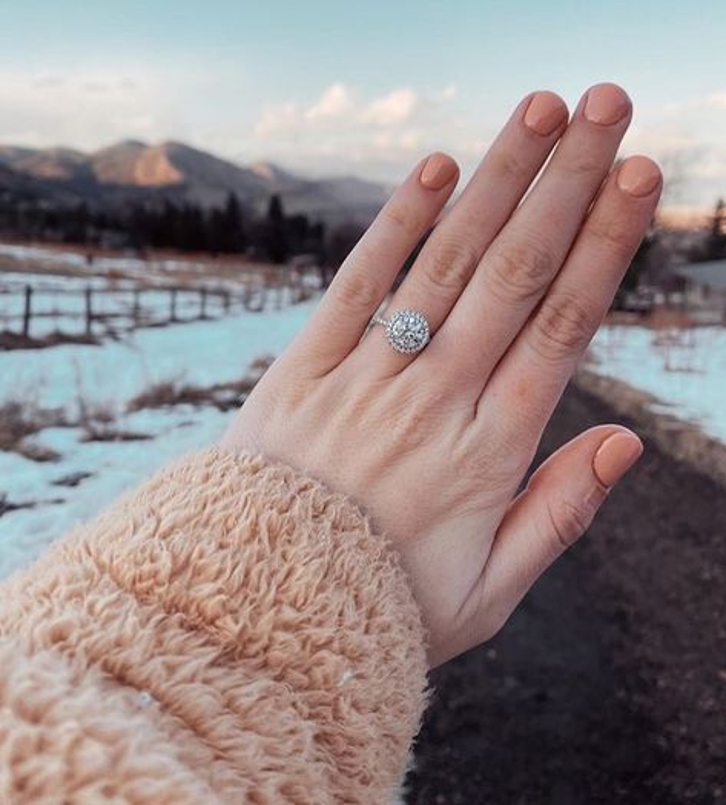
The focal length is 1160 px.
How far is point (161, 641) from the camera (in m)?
0.201
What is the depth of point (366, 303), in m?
0.282
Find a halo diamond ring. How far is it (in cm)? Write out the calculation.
Position in the image: (405, 331)
Endpoints: (372, 318), (429, 340)
Apparent size = sqrt((429 - 372)**2 + (340 - 318)**2) = 61 px
Physical size ~ 1.4 cm
Distance from the camera = focal length * physical size / apparent size = 1160 * 1.4 / 61 = 26.6 cm
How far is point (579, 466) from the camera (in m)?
0.277
